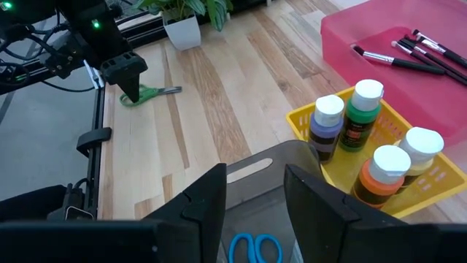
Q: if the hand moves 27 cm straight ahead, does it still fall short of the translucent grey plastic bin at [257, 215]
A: nope
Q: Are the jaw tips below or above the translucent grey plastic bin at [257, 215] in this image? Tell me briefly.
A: The jaw tips appear above the translucent grey plastic bin at [257, 215] in the image.
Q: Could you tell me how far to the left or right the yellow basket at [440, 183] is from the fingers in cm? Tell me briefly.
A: Approximately 19.7 cm to the right.
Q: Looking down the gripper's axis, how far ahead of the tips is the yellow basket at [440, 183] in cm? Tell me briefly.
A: 10.8 cm forward.
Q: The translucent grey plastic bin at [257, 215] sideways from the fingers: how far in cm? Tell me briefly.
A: 1.7 cm to the right or so.
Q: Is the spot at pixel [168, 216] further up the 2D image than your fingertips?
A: Nope.
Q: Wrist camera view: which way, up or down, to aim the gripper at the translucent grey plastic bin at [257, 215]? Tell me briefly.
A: Down, as the camera sees it.
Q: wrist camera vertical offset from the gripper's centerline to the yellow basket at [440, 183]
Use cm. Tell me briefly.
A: Should be 7.5 cm down.
